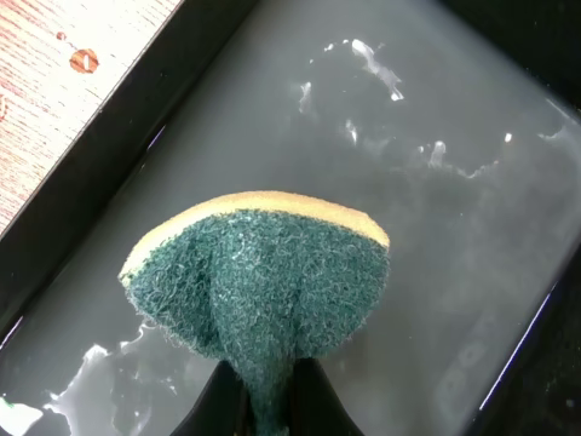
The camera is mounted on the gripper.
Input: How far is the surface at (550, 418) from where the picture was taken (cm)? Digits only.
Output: 14.3
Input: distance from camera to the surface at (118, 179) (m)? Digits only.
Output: 0.139
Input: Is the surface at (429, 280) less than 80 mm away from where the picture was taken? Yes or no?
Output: No.
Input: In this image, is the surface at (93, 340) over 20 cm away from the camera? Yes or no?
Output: No.
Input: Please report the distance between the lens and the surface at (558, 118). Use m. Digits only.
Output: 0.178
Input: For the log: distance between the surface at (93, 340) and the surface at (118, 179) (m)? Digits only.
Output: 0.060
